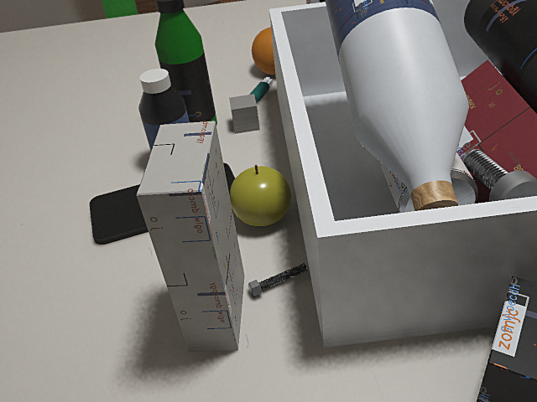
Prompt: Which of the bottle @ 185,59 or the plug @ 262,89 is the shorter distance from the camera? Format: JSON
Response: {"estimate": "bottle"}

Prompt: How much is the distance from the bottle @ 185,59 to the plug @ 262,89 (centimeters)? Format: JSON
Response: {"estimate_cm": 14.4}

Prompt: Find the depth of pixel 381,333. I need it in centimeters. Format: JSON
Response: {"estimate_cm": 41.2}

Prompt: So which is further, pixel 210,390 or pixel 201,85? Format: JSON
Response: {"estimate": "pixel 201,85"}

